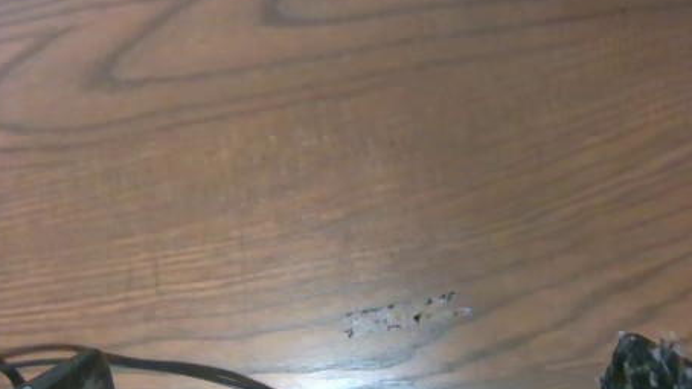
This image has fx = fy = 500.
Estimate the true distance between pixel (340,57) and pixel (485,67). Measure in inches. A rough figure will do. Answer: The direct distance between pixel (340,57) and pixel (485,67) works out to 4 in.
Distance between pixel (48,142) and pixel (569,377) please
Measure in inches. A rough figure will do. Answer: Measured in 3D, the distance from pixel (48,142) to pixel (569,377) is 15 in.
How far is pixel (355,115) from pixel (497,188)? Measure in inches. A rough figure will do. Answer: The estimated distance from pixel (497,188) to pixel (355,115) is 4 in.
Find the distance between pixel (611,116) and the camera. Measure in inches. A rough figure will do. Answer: From the lens, pixel (611,116) is about 12 in away.
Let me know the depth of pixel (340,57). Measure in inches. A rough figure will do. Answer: From where the picture was taken, pixel (340,57) is about 13 in away.
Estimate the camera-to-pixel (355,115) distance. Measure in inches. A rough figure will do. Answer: Pixel (355,115) is at a depth of 13 in.
